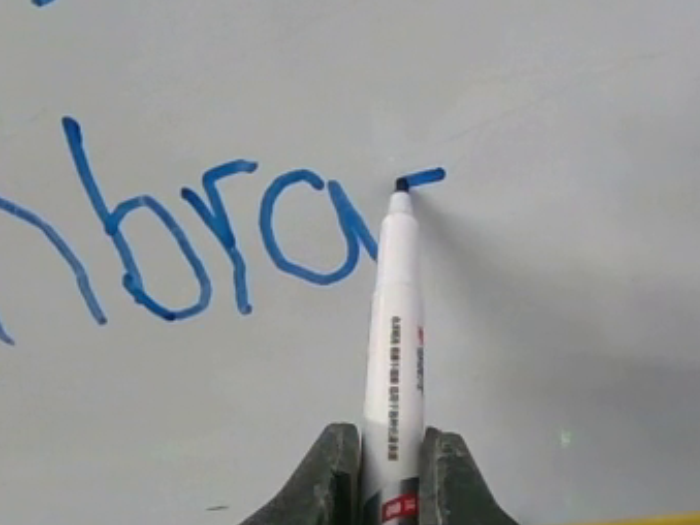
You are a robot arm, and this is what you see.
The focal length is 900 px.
(1) How far away from the viewer does pixel <36, 499> sit? Measure in m. Tell me briefly.
Solution: It's about 0.247 meters away.
(2) Determine the distance from pixel <484, 236> to pixel <494, 327>. Measure in m. Tell me briefly.
Solution: approx 0.025 meters
(3) Could you estimate how far pixel <422, 211> is from the camera? Measure in m. Tell me briefly.
Solution: Somewhere near 0.195 meters.
(4) Is the separation between pixel <484, 236> and the camera under 0.4 meters? (Y/N)
Solution: Y
(5) So how far is pixel <422, 211> from pixel <428, 236>? Measure in m. Tell me briefly.
Solution: Around 0.006 meters, point to point.
(6) Which sits further from the lens, pixel <129, 420> or pixel <428, 236>? Tell me briefly.
Solution: Pixel <129, 420> sits farther back.
